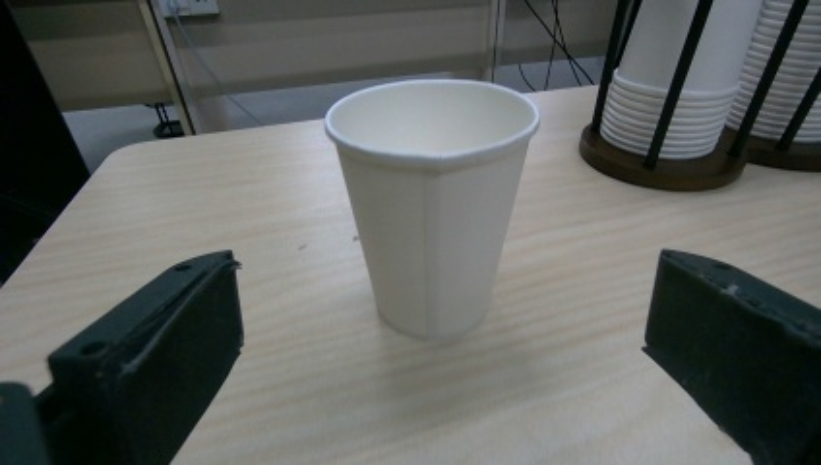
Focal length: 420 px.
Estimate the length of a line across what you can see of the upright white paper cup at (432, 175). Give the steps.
True size ≈ 10.8 cm
Opposite edges: (432, 80), (432, 336)
Apparent size = 336 - 80 = 256 px
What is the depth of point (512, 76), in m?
2.012
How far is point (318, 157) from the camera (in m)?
0.326
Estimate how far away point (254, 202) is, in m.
0.273
